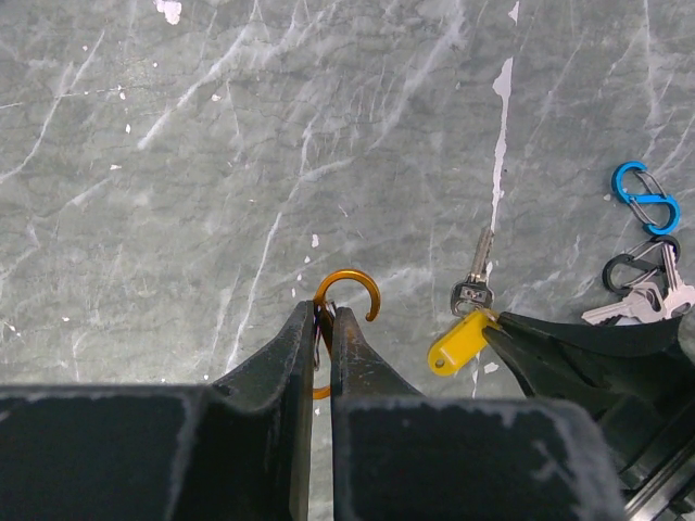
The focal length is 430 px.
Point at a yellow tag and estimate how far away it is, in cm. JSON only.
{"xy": [452, 352], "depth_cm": 24.4}
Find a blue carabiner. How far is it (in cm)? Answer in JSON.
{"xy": [626, 198], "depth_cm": 24.4}
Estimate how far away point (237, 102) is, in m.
0.219
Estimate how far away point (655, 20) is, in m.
0.239
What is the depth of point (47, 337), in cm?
22.2
